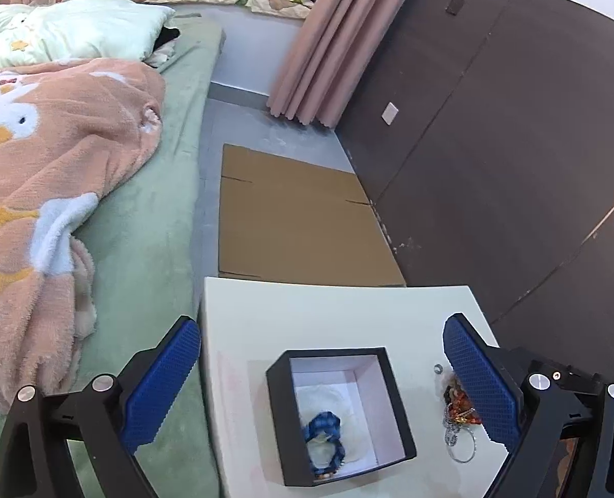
The camera sees the cream table @ (320, 312) at a depth of 14.3 inches.
Between the green sheet @ (142, 261) and the black open box @ (280, 414), the nearer to the camera turns out to be the black open box.
Seen from the camera, the dark wall panel @ (524, 160) lies at a depth of 28.8 inches.
The depth of point (104, 47) is 17.8 inches.
From the green sheet @ (142, 261) to the black open box @ (280, 414) it is 8.4 inches.
